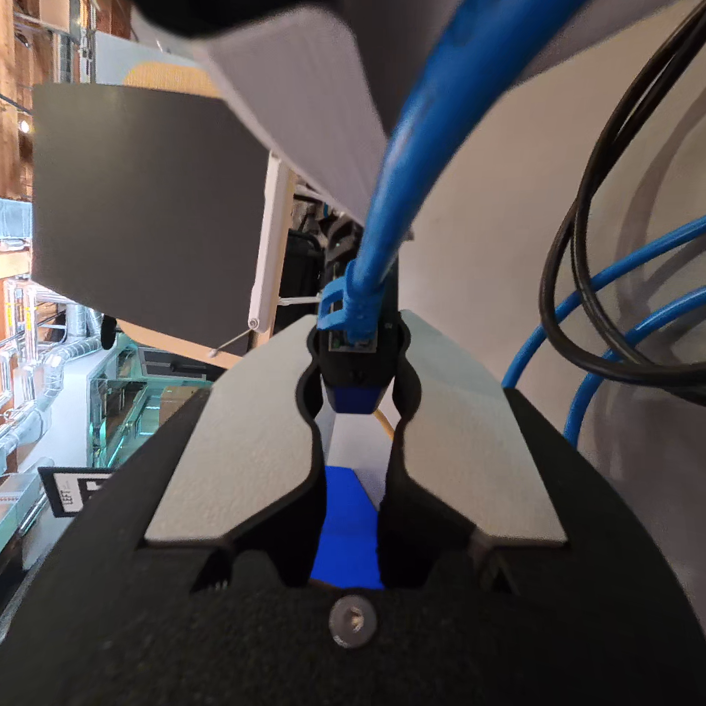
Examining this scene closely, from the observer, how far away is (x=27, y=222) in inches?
138.58

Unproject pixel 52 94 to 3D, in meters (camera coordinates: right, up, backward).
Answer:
(-0.408, 0.351, -0.532)

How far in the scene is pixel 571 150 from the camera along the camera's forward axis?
204 millimetres

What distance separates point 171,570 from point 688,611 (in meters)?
0.074

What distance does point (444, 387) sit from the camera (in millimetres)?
94

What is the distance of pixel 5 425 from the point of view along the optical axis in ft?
13.066

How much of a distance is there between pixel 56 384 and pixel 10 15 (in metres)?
3.731

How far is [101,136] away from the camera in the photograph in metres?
0.500

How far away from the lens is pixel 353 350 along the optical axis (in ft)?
0.341

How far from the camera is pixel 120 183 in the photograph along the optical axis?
0.501 metres

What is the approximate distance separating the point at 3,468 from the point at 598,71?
543.3 cm

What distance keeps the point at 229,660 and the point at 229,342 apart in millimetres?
465

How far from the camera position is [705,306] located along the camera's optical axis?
13.9 cm

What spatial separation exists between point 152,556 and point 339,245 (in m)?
0.078

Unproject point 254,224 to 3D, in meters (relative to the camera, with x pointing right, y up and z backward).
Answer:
(-0.113, 0.148, -0.448)

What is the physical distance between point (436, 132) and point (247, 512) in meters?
0.063

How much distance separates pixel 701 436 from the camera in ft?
0.447

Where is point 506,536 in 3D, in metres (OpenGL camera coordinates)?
(0.025, -0.030, -0.062)
